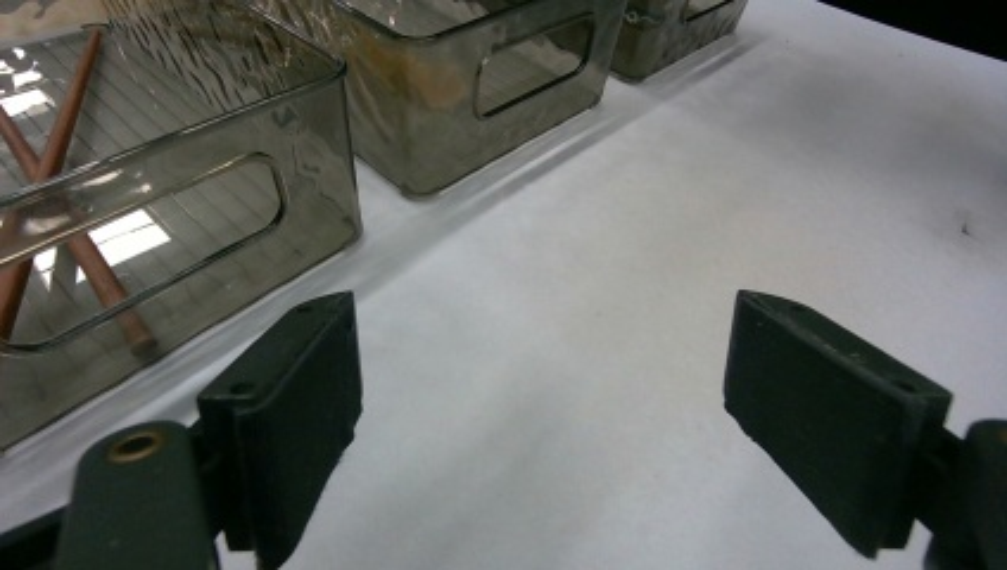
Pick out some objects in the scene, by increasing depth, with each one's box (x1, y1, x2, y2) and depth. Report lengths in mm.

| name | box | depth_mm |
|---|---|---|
| transparent gray plastic bin | [0, 0, 361, 449] | 147 |
| brown wooden stick | [0, 28, 157, 354] | 182 |
| transparent gray plastic bin | [249, 0, 625, 197] | 205 |
| transparent gray plastic bin | [613, 0, 746, 83] | 315 |

